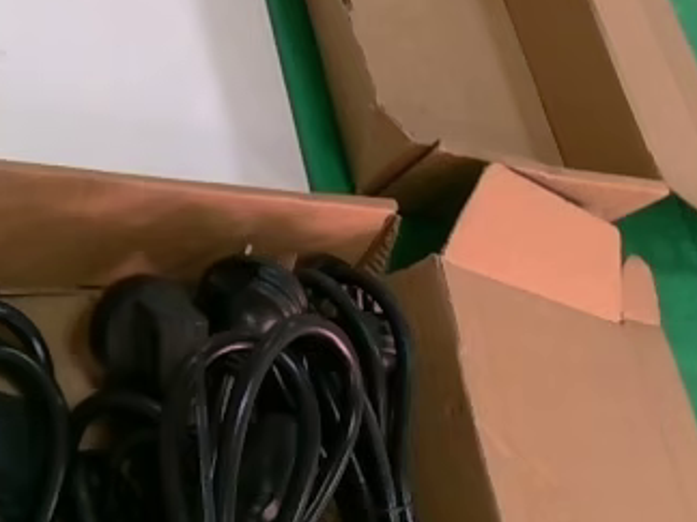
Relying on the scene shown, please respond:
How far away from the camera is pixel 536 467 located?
34.0 cm

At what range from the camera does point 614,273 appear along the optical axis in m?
0.454

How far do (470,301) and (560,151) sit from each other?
20.5 cm

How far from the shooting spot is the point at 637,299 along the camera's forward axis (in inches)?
19.21

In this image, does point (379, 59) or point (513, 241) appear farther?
point (379, 59)

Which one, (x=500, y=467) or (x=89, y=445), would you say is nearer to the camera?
(x=89, y=445)

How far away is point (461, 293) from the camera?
346 mm

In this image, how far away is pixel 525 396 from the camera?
13.97 inches

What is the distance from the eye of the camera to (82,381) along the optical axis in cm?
27.5

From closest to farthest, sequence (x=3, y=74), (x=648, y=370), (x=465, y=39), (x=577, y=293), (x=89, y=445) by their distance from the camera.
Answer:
(x=89, y=445), (x=3, y=74), (x=577, y=293), (x=648, y=370), (x=465, y=39)

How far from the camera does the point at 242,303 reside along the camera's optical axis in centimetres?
26.7

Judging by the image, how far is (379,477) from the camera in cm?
28.8

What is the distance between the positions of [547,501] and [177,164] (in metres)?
0.199

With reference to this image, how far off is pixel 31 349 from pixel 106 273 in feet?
0.138

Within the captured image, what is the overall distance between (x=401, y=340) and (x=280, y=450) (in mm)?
75

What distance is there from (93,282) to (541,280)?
0.692 feet

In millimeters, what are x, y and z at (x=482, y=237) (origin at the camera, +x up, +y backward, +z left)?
(10, -366, -56)

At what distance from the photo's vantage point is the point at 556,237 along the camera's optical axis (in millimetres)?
409

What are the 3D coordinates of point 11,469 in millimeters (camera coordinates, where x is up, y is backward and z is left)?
(-61, -233, 98)

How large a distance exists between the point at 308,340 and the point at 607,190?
0.788 ft

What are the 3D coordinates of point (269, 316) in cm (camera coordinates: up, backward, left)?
(-1.8, -26.6, 2.5)

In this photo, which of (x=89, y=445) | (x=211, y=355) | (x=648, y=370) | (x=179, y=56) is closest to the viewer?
(x=211, y=355)

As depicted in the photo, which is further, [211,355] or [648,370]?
[648,370]
